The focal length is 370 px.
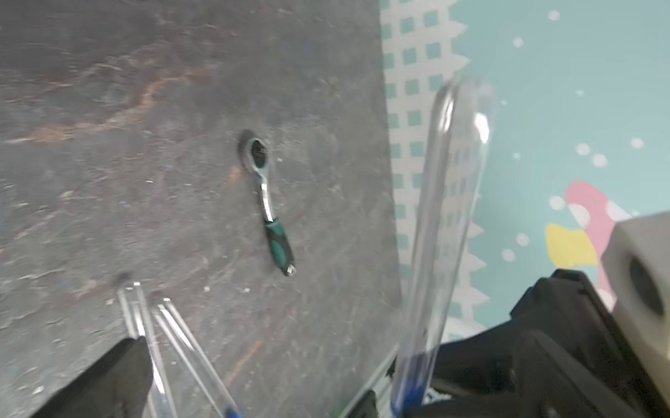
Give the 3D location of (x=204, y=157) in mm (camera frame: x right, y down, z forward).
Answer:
(-123, -47, 344)

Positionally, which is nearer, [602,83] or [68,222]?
[68,222]

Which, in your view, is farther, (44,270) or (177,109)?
(177,109)

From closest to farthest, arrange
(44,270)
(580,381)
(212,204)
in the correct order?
1. (580,381)
2. (44,270)
3. (212,204)

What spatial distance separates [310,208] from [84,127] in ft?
0.941

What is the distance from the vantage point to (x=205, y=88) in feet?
1.122

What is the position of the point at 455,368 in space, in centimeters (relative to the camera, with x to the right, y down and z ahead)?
(5.5, 6.7, 18.3)

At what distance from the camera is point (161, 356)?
1.033 ft

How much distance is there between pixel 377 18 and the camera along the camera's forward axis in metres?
0.684

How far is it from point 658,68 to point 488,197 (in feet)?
1.020

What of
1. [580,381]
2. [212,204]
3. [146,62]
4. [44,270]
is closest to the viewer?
[580,381]

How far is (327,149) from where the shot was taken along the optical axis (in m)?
0.532

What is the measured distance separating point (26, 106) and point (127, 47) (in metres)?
0.085

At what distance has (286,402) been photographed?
1.497 feet

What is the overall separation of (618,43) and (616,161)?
174 mm

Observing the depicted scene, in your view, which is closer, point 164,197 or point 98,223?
point 98,223

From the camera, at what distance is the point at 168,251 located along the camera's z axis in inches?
12.42

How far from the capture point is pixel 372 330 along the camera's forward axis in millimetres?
651

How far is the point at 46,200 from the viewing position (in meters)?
0.236

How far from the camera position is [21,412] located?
236 mm

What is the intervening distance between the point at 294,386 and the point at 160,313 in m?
0.215

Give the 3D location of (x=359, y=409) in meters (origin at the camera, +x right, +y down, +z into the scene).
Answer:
(0.035, 0.271, 0.595)

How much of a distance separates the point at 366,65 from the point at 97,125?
48.8 centimetres
